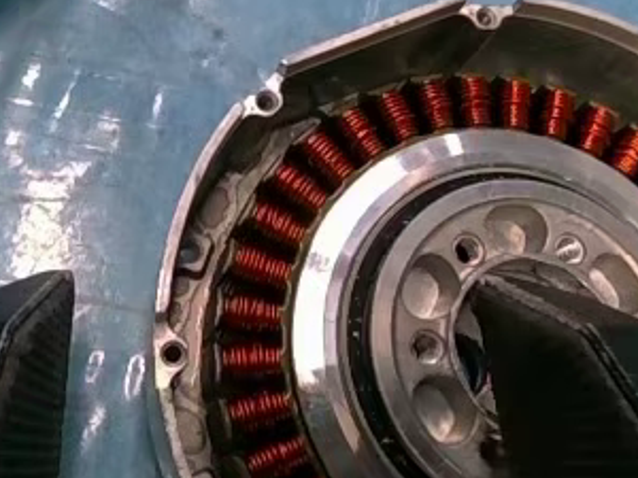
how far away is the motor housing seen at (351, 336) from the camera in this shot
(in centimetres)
From the viewpoint of this photo, the motor housing seen at (351, 336) is 10.5 cm away.

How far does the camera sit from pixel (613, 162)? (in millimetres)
Along the camera's viewing axis, pixel (613, 162) is 123 mm out.

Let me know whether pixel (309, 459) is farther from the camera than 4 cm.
Yep.

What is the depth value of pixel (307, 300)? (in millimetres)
The estimated depth of pixel (307, 300) from the camera is 106 mm.

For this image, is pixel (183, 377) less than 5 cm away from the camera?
Nope.

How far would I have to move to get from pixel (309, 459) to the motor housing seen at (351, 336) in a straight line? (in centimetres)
Taking depth into account, pixel (309, 459) and the motor housing seen at (351, 336) are 1.6 cm apart.

